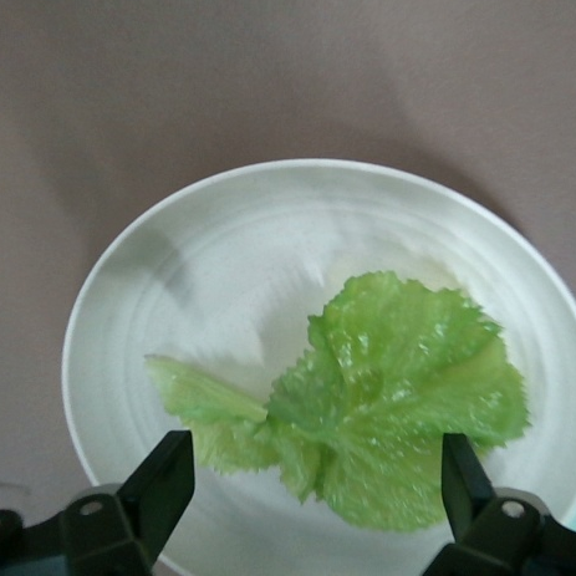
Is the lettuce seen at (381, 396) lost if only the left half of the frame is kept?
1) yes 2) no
1) yes

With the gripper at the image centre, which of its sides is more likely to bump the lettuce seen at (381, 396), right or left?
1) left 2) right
2) right

